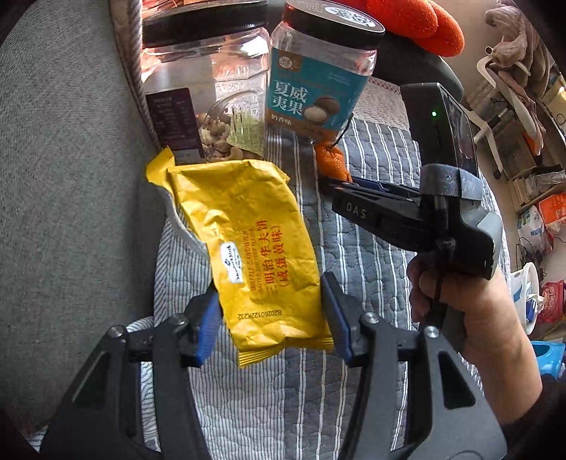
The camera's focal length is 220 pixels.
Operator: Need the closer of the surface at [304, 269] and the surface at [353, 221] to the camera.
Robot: surface at [304, 269]
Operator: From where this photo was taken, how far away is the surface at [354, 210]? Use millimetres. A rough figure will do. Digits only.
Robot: 135
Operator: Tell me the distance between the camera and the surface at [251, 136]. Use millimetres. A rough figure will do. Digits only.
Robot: 208
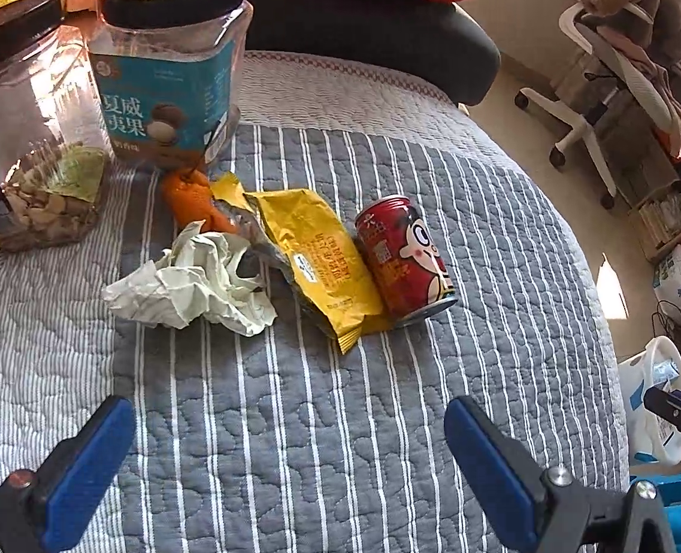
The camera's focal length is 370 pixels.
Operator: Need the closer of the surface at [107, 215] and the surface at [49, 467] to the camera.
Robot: surface at [49, 467]
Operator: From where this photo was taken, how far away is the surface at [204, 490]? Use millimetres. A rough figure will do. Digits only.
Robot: 178
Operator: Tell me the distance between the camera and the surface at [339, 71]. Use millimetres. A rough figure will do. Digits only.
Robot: 402
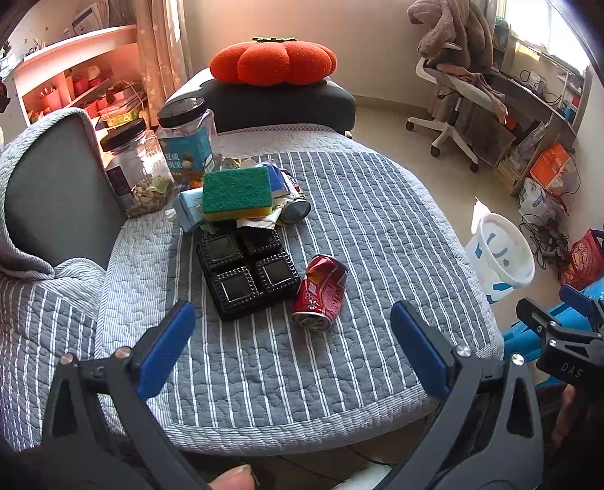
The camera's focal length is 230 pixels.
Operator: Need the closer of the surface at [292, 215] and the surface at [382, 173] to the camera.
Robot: surface at [292, 215]
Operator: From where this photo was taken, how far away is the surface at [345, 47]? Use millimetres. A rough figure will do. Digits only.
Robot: 1162
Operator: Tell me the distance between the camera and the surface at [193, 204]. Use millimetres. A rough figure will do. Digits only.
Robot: 281
